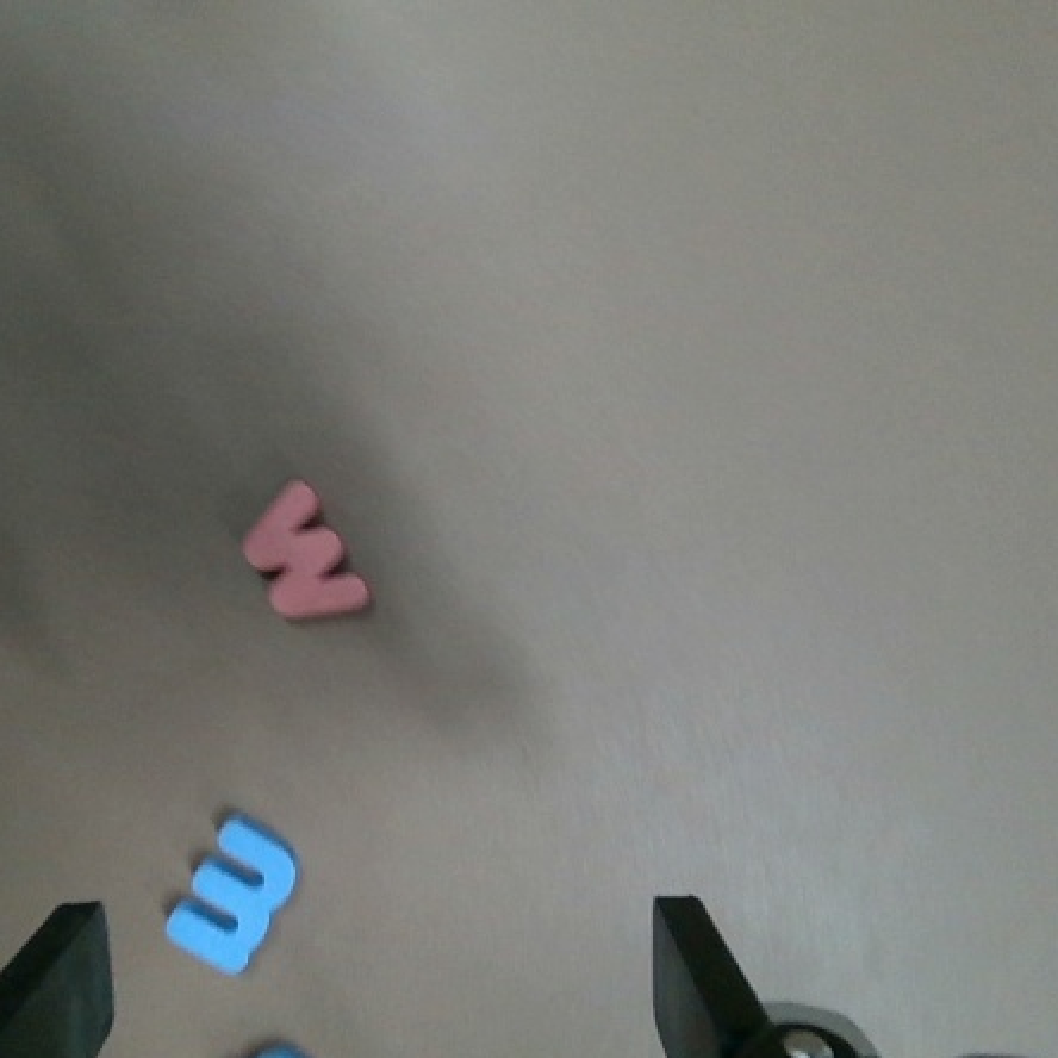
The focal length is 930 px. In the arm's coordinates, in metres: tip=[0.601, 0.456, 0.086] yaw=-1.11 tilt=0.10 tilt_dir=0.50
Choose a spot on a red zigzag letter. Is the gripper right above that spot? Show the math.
Red zigzag letter: pixel (287, 546)
Where the gripper would land: (402, 791)
Offset right in the image ≈ -0.028 m
Offset up in the image ≈ 0.067 m
Image right, in the arm's axes = (cos(yaw), sin(yaw)) = (cos(-1.11), sin(-1.11)) = (0.445, -0.896)
Image up, in the arm's axes = (-sin(yaw), cos(yaw)) = (0.896, 0.445)
Move = offset right · image right + offset up · image up = -0.028 · (0.445, -0.896) + 0.067 · (0.896, 0.445) = (0.048, 0.055) m
New position = tip + move = (0.601, 0.456) + (0.048, 0.055) = (0.649, 0.511) m
Length of the move = √(0.048² + 0.055²) = 0.073 m
Lined up (within 0.02 m)? 0.073 ≥ 0.02, so no
